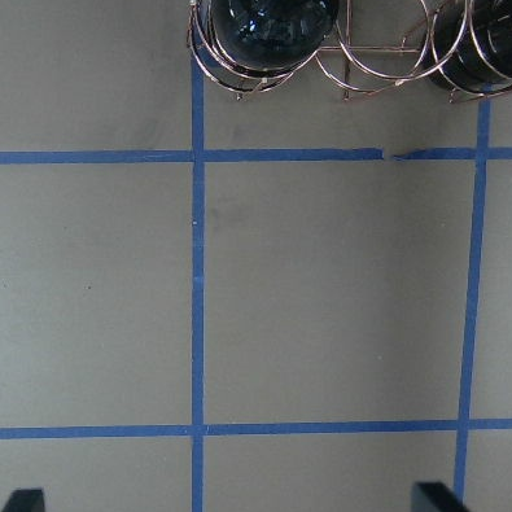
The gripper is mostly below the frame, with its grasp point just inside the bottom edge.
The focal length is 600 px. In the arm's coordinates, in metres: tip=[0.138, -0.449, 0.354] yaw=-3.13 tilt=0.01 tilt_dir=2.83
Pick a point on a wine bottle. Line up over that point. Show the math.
Wine bottle: at (272, 13)
Going straight down, the gripper lands at: (188, 305)
Offset right in the picture ≈ 0.041 m
Offset up in the picture ≈ 0.179 m
Picture right, in the arm's axes = (cos(yaw), sin(yaw)) = (cos(-3.13), sin(-3.13)) = (-1.000, -0.012)
Picture up, in the arm's axes = (-sin(yaw), cos(yaw)) = (0.012, -1.000)
Move = offset right × picture right + offset up × picture up = 0.041 × (-1.000, -0.012) + 0.179 × (0.012, -1.000) = (-0.039, -0.179) m
Goal = tip + move = (0.138, -0.449) + (-0.039, -0.179) = (0.099, -0.628) m
Distance to move = √((-0.039)² + (-0.179)²) = 0.183 m
Lined up before moving (within 0.02 m)? 0.183 ≥ 0.02, so no
